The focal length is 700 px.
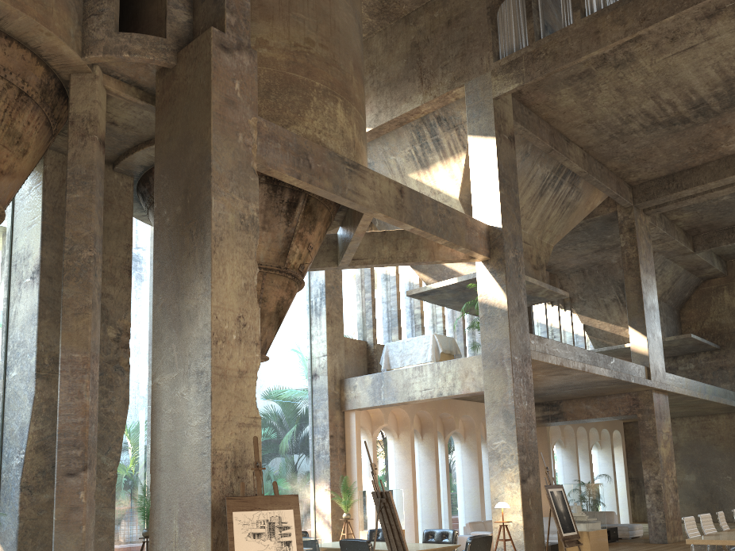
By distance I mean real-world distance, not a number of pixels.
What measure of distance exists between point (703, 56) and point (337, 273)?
27.5 feet

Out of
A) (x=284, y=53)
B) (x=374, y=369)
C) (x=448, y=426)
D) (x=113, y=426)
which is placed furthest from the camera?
(x=448, y=426)

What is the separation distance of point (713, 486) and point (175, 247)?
2354cm

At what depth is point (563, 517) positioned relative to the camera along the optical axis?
1138 cm

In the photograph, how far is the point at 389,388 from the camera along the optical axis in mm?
14559

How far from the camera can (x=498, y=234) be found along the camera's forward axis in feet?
43.0

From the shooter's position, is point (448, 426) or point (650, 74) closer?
point (650, 74)

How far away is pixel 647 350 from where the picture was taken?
18.0 m

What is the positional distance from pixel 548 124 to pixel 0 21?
453 inches

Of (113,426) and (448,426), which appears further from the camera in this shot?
(448,426)

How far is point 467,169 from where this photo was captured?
612 inches

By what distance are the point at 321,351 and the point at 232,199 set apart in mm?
8479

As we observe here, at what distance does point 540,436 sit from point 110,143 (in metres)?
16.3

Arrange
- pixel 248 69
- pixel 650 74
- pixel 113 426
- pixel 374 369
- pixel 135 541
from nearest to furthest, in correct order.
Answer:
pixel 248 69
pixel 113 426
pixel 650 74
pixel 374 369
pixel 135 541

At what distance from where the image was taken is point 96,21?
26.7 ft

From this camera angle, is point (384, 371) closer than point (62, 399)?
No

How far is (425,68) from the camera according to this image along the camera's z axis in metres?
15.2

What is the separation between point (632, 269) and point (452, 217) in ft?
28.0

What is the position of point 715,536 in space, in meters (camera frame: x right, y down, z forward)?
(4.85, 3.61, 9.38)

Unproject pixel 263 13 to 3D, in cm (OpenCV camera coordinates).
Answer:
(-147, -364, 1040)

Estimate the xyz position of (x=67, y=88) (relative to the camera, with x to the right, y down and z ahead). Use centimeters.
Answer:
(-353, -218, 855)

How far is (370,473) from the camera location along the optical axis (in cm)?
1583

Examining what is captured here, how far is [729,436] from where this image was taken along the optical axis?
24.5 meters
